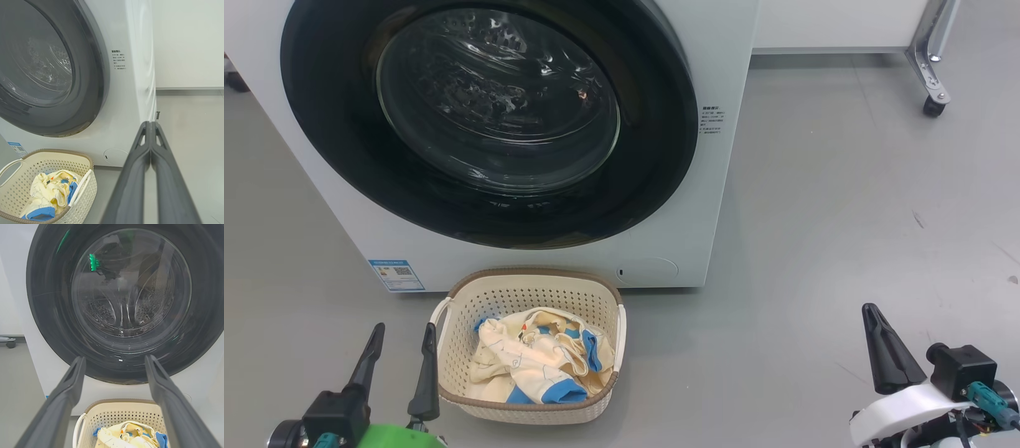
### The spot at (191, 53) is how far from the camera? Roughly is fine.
The spot at (191, 53) sits 88 cm from the camera.

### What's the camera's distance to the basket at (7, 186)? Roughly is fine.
The basket at (7, 186) is at a depth of 55 cm.

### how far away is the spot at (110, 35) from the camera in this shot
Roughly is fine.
The picture puts the spot at (110, 35) at a depth of 36 cm.

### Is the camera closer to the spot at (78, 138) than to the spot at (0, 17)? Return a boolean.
false

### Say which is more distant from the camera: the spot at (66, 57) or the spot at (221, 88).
Depth comparison of the spot at (66, 57) and the spot at (221, 88): the farther is the spot at (221, 88).

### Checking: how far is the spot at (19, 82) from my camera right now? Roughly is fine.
The depth at the spot at (19, 82) is 56 cm.

